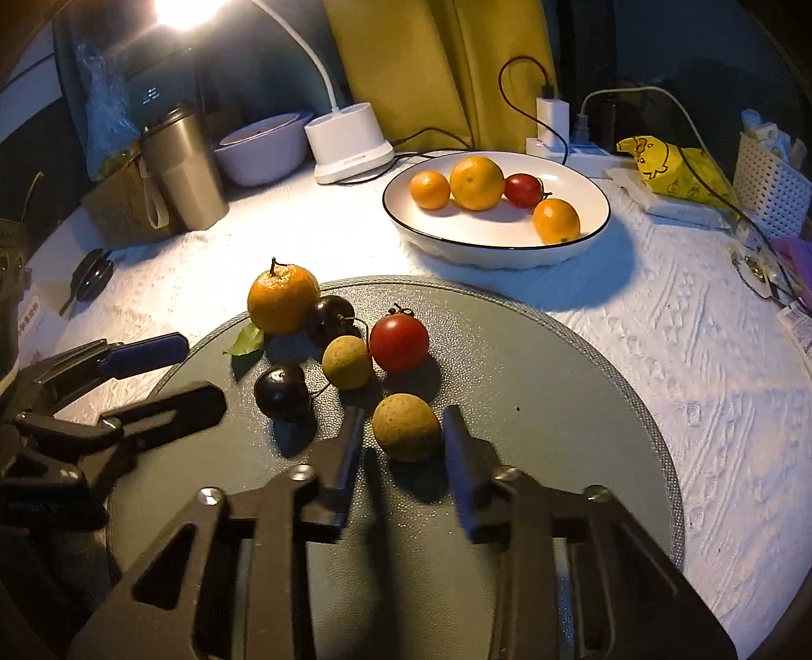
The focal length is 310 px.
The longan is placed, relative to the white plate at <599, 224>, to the left in this shot.
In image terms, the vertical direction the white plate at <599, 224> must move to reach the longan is down.
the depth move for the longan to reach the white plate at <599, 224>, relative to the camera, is farther
